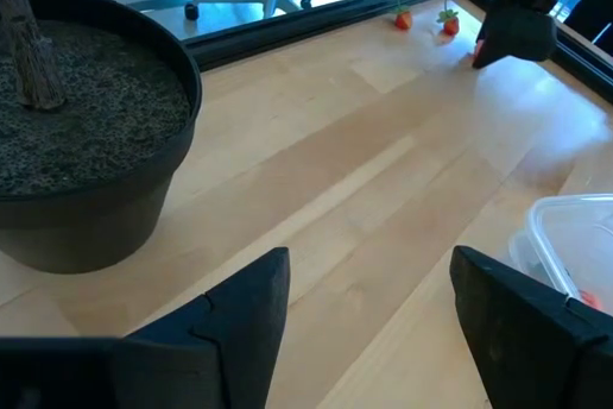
> How far does the black pot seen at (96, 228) sit to either side of the jaws?
11.0 centimetres to the left, roughly.
> After a 3 centimetres push forward along its pointing axis, is the end effector still shy of the black pot? True or false?
True.
